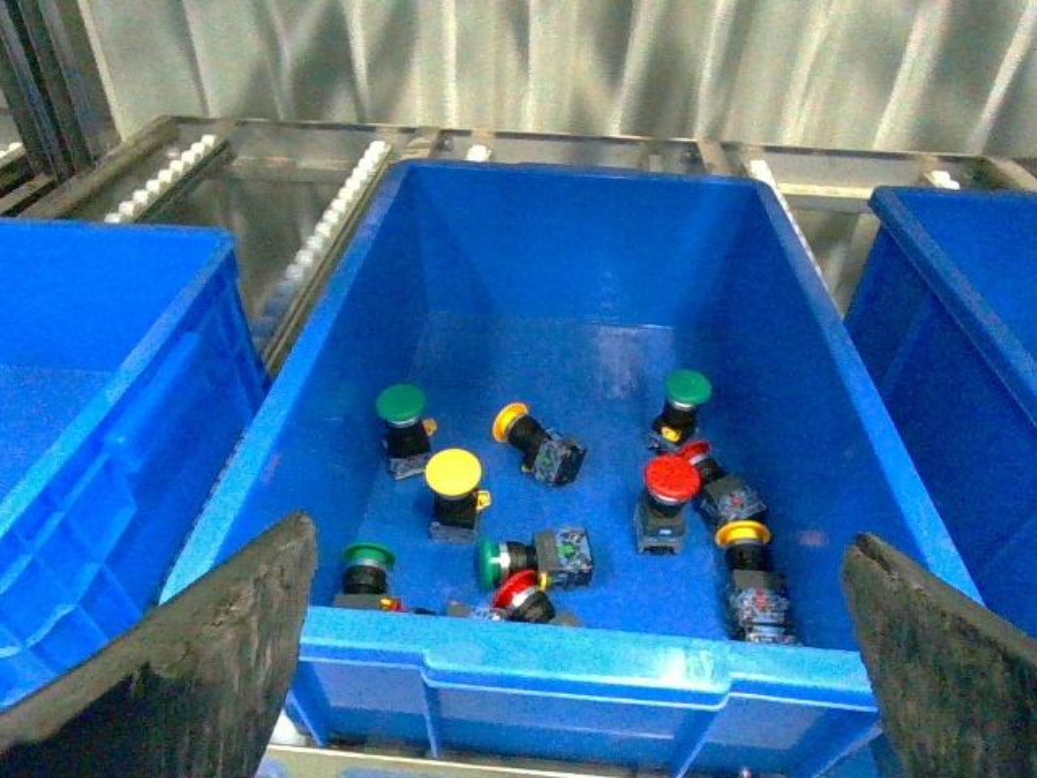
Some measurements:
the yellow cap at x=451, y=470 grasp width (centimeters) = 4
the yellow cap at x=451, y=470 range from camera (centimeters) = 45
